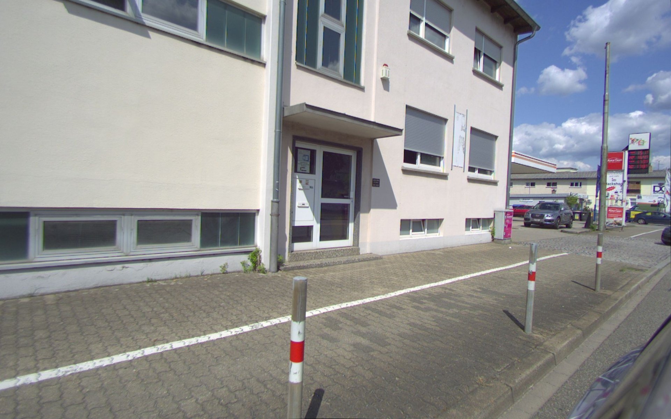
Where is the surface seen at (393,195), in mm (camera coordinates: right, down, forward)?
(1493, -234, 8308)

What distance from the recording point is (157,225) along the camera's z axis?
17.2ft

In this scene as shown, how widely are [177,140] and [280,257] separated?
2425 mm

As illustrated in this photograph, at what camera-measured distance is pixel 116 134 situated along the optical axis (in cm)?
457

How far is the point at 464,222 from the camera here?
10591 millimetres

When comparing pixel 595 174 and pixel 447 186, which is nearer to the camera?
pixel 447 186

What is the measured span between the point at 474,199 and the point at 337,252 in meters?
5.83

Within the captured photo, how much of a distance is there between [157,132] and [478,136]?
9.51 m

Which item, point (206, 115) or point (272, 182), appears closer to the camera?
point (206, 115)

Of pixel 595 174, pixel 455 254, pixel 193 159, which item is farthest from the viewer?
pixel 595 174

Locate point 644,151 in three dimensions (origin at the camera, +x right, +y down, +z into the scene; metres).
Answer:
(25.11, -4.20, 27.80)

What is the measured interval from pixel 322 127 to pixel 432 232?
4681mm

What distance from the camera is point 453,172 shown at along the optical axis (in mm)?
10035

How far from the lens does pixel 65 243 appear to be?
430 centimetres

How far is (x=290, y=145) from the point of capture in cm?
639

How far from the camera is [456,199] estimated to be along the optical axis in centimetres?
1023

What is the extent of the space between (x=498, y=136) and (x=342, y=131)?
285 inches

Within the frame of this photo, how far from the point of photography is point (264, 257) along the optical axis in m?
5.92

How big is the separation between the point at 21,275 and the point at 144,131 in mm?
2166

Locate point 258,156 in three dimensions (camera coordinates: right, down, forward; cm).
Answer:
(-125, -81, 595)

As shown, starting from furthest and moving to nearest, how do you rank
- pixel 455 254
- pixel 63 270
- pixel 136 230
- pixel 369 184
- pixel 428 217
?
1. pixel 428 217
2. pixel 455 254
3. pixel 369 184
4. pixel 136 230
5. pixel 63 270

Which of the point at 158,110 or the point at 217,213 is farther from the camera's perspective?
the point at 217,213

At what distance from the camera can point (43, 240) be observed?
4161mm
